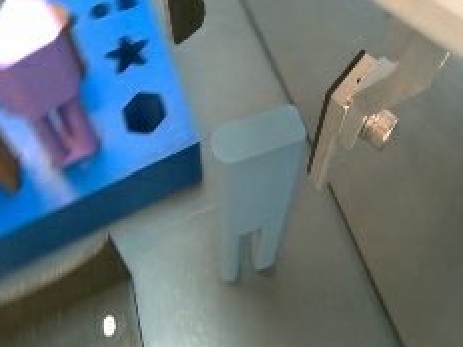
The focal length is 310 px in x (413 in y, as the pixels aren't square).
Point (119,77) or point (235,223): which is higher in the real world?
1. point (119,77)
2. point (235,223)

2

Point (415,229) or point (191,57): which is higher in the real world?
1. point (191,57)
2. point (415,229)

2

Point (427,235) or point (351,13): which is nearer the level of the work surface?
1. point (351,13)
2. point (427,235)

2

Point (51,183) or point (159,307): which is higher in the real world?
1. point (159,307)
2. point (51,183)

2

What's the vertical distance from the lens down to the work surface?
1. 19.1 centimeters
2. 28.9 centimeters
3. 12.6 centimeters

2

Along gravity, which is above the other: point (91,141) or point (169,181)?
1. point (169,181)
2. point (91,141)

2

